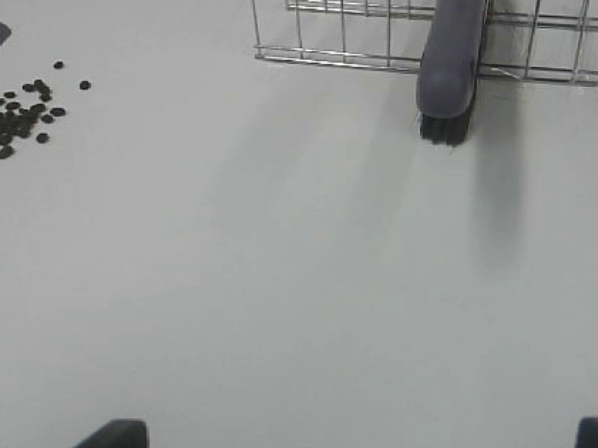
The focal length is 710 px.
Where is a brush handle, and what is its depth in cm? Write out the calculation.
Location: (446, 87)
Edge pixels: (429, 37), (479, 45)
Size in pixels = sqrt((479 - 429)^2 + (45 - 37)^2) = 51 px
Actual size ≈ 2.7 cm
Depth = focal length * actual size / size in pixels = 710 * 2.7 / 51 = 37.6 cm
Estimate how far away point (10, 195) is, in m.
0.504
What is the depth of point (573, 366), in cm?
39.8
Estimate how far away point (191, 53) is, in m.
0.606
